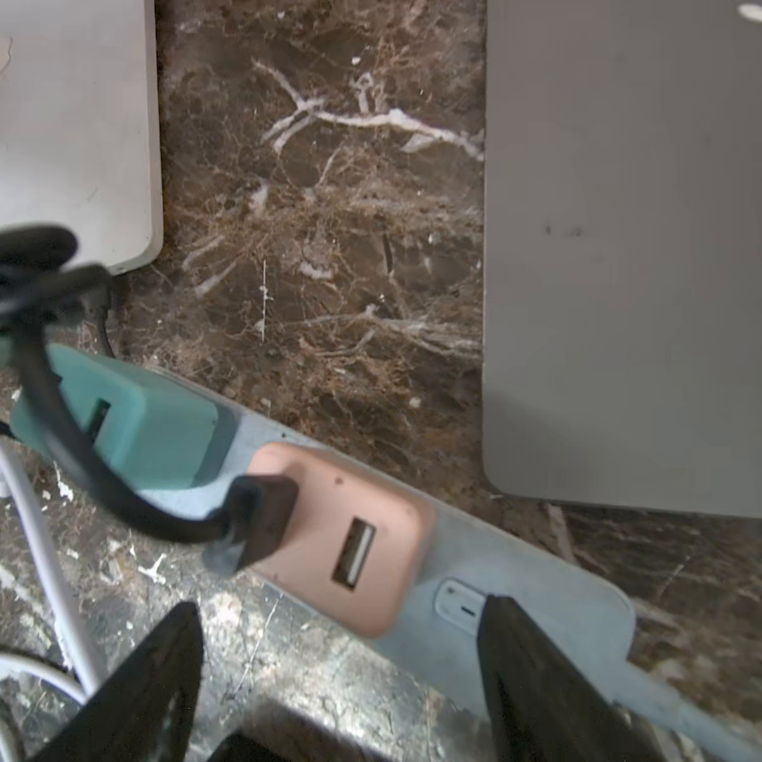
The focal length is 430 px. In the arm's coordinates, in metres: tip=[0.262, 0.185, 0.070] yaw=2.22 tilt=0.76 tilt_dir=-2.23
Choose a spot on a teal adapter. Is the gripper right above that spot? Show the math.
Teal adapter: pixel (137, 428)
Going straight down, the gripper lands at: (345, 621)
Offset right in the image ≈ -0.050 m
Offset up in the image ≈ 0.040 m
Image right, in the arm's axes = (cos(yaw), sin(yaw)) = (cos(2.22), sin(2.22)) = (-0.605, 0.797)
Image up, in the arm's axes = (-sin(yaw), cos(yaw)) = (-0.797, -0.605)
Move = offset right · image right + offset up · image up = -0.050 · (-0.605, 0.797) + 0.040 · (-0.797, -0.605) = (-0.002, -0.064) m
Goal = tip + move = (0.262, 0.185) + (-0.002, -0.064) = (0.260, 0.121) m
Length of the move = √((-0.002)² + (-0.064)²) = 0.064 m
Lined up (within 0.02 m)? 0.064 ≥ 0.02, so no
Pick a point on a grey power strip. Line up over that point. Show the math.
Grey power strip: pixel (494, 568)
Going straight down, the gripper lands at: (345, 621)
Offset right in the image ≈ 0.035 m
Offset up in the image ≈ 0.008 m
Image right, in the arm's axes = (cos(yaw), sin(yaw)) = (cos(2.22), sin(2.22)) = (-0.605, 0.797)
Image up, in the arm's axes = (-sin(yaw), cos(yaw)) = (-0.797, -0.605)
Move = offset right · image right + offset up · image up = 0.035 · (-0.605, 0.797) + 0.008 · (-0.797, -0.605) = (-0.028, 0.023) m
Goal = tip + move = (0.262, 0.185) + (-0.028, 0.023) = (0.234, 0.208) m
Length of the move = √((-0.028)² + 0.023²) = 0.036 m
Lined up to begin with (within 0.02 m)? 0.036 ≥ 0.02, so no
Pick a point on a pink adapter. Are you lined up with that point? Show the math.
Pink adapter: pixel (349, 528)
Going straight down, the gripper lands at: (345, 621)
Offset right in the image ≈ 0.004 m
Offset up in the image ≈ 0.020 m
Image right, in the arm's axes = (cos(yaw), sin(yaw)) = (cos(2.22), sin(2.22)) = (-0.605, 0.797)
Image up, in the arm's axes = (-sin(yaw), cos(yaw)) = (-0.797, -0.605)
Move = offset right · image right + offset up · image up = 0.004 · (-0.605, 0.797) + 0.020 · (-0.797, -0.605) = (-0.018, -0.009) m
Goal = tip + move = (0.262, 0.185) + (-0.018, -0.009) = (0.244, 0.176) m
Length of the move = √((-0.018)² + (-0.009)²) = 0.02012 m
Lined up (within 0.02 m)? 0.02012 ≥ 0.02, so no
